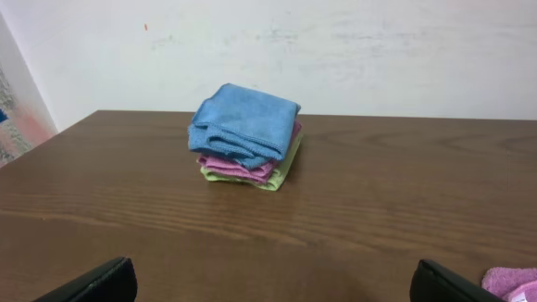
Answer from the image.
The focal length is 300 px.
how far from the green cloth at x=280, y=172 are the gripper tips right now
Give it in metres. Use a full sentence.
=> The separation between the fingertips and the green cloth at x=280, y=172 measures 0.312 m.
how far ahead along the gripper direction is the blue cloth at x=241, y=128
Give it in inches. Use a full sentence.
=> In the pointing direction, the distance still to close between the jaws and the blue cloth at x=241, y=128 is 11.4 in.
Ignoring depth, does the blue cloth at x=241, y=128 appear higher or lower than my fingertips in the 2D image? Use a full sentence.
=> In the 2D image, the blue cloth at x=241, y=128 appears higher than the fingertips.
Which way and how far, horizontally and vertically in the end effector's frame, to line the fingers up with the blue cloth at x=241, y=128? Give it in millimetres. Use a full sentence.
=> In the end effector's frame, pointing the fingers straight at the blue cloth at x=241, y=128 calls for a shift of 37 mm to the left and 50 mm down.
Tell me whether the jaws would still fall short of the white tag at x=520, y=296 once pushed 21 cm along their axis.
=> no
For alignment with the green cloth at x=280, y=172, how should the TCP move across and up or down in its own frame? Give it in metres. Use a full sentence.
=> The sideways and vertical offset from the gripper's axis to the green cloth at x=280, y=172 is 0.013 m to the right and 0.113 m down.
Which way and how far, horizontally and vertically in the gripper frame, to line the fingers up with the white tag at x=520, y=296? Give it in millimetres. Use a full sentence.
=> To center the white tag at x=520, y=296 on the tool axis, the gripper moves 214 mm to the right and 139 mm down.
